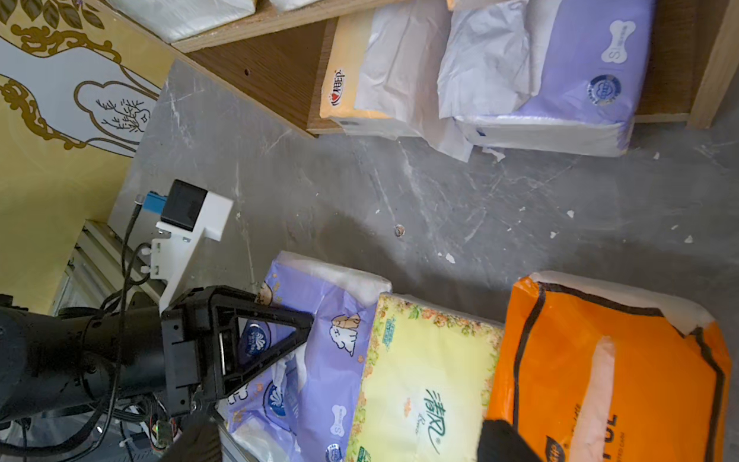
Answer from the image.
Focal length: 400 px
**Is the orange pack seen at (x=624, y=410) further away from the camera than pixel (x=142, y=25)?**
No.

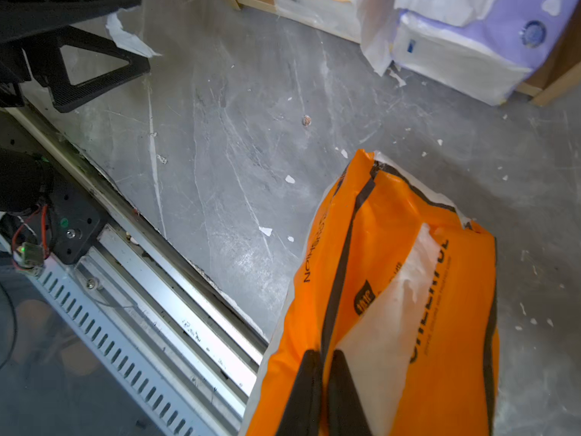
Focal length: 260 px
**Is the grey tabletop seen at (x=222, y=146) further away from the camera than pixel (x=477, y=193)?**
Yes.

